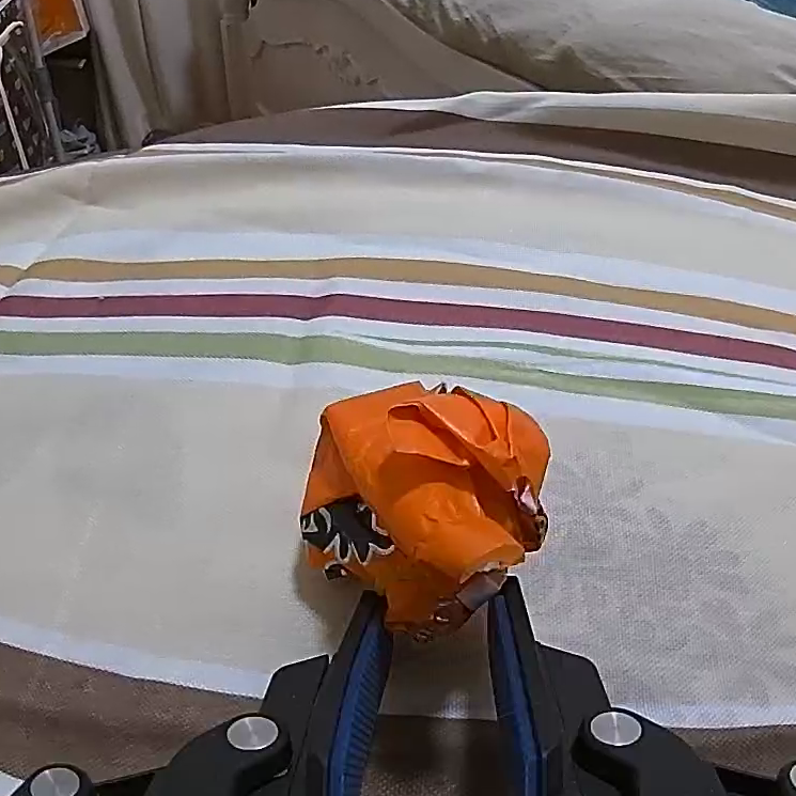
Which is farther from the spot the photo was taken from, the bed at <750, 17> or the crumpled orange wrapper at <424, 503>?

The bed

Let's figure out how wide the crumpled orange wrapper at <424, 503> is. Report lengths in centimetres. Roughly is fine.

About 4 centimetres

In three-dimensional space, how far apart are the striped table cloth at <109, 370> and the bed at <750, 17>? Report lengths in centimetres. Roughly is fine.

About 47 centimetres

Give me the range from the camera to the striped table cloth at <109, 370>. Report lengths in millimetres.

About 177 millimetres

